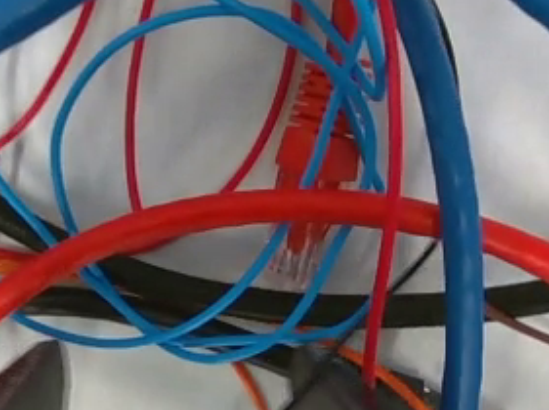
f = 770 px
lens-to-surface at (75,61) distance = 148 millimetres
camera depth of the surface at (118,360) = 162 millimetres
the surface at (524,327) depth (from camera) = 160 millimetres
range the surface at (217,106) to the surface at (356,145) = 28 millimetres
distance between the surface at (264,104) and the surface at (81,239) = 44 millimetres
